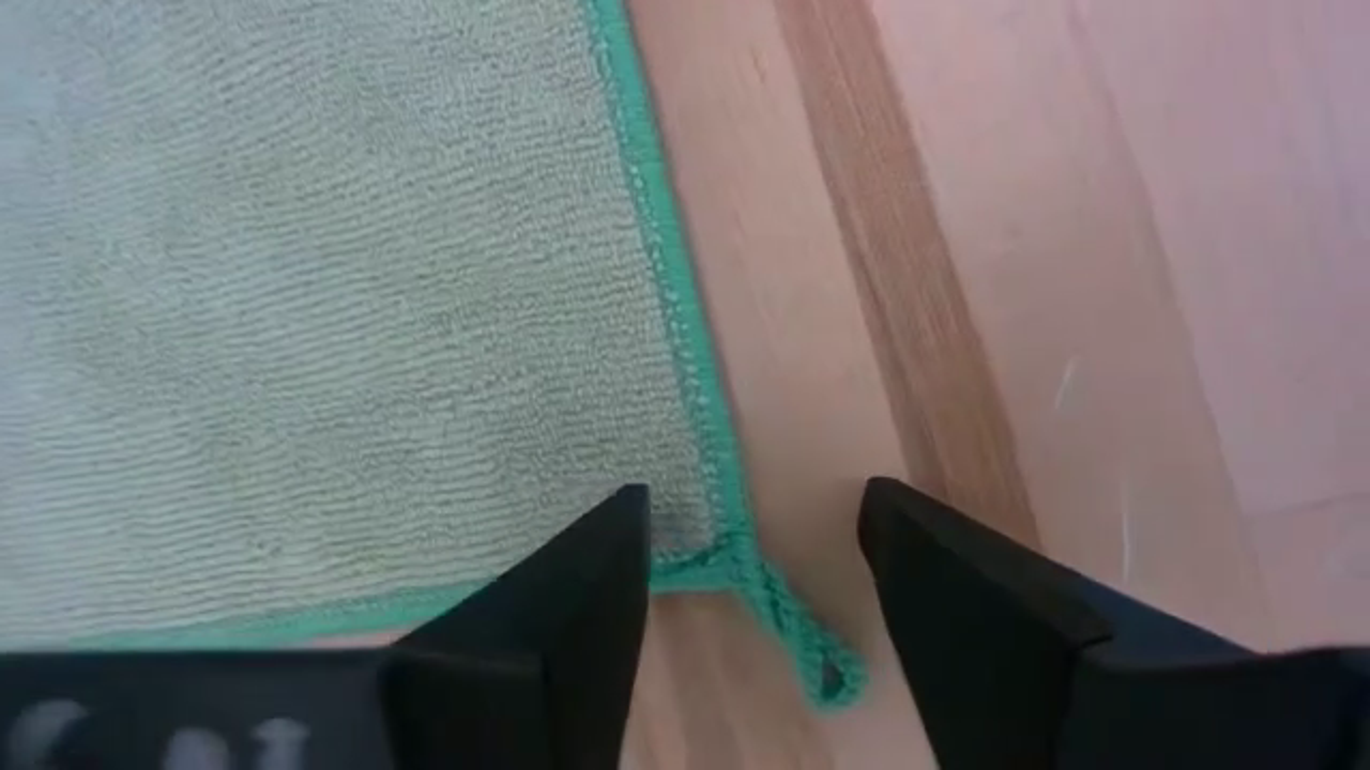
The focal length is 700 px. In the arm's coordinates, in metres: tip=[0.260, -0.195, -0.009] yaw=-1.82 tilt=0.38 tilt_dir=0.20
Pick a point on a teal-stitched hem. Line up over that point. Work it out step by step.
Teal-stitched hem: pixel (724, 567)
Spot straight below the gripper: (755, 513)
Gap right in the image ≈ -0.005 m
Gap up in the image ≈ -0.009 m
Image right, in the arm's axes = (cos(yaw), sin(yaw)) = (cos(-1.82), sin(-1.82)) = (-0.247, -0.969)
Image up, in the arm's axes = (-sin(yaw), cos(yaw)) = (0.969, -0.247)
Move = gap right × image right + gap up × image up = -0.005 × (-0.247, -0.969) + (-0.009) × (0.969, -0.247) = (-0.007, 0.007) m
Target = tip + move = (0.260, -0.195) + (-0.007, 0.007) = (0.253, -0.188) m
Distance to move = √((-0.007)² + 0.007²) = 0.010 m
Already lined up (within 0.02 m)? 0.010 < 0.02, so yes
